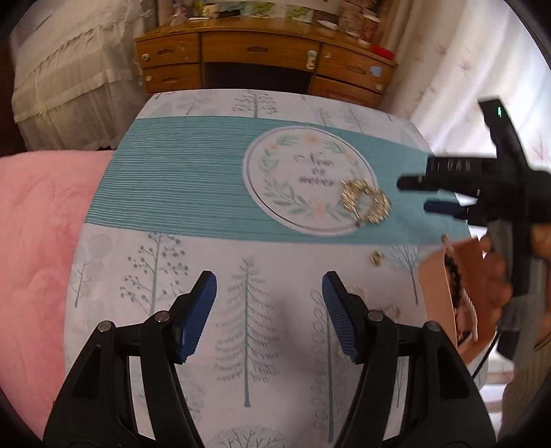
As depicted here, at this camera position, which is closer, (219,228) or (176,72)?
(219,228)

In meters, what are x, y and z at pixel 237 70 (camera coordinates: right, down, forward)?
(-0.144, -0.643, 0.762)

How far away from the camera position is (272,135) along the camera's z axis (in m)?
0.327

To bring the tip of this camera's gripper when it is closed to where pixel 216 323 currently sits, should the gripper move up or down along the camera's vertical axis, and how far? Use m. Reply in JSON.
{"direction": "down", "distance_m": 0.072}

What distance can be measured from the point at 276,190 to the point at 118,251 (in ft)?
0.711

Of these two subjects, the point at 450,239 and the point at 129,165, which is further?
the point at 129,165

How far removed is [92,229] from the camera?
21.4 cm

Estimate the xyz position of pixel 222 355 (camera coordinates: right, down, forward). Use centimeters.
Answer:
(-4.7, 13.6, 17.1)

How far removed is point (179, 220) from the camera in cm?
23.8

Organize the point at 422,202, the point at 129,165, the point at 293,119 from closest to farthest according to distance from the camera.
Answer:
the point at 129,165 < the point at 422,202 < the point at 293,119

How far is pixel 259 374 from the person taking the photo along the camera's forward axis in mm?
164

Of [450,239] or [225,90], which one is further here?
[225,90]

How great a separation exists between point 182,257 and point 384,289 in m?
0.241

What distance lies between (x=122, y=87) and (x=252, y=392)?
1.242m

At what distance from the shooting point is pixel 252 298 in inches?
8.02

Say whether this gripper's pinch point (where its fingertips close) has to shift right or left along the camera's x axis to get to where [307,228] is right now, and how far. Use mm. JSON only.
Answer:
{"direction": "right", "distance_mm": 45}

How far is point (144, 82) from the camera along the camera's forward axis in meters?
0.772

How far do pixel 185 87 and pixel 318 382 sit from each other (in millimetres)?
1138

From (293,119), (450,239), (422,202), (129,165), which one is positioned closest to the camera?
(450,239)

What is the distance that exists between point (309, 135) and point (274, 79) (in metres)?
0.653

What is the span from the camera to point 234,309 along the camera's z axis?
0.196 m

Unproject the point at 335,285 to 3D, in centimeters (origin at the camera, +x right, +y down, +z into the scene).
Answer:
(3.4, 3.6, 10.1)

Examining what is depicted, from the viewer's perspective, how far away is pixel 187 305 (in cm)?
8.4

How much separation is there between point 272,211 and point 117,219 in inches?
8.18

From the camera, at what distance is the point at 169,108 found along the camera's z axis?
13.81 inches

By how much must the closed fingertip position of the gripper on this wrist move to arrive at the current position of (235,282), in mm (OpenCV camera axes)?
(-35, 34, 80)

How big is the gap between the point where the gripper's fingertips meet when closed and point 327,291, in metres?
0.039
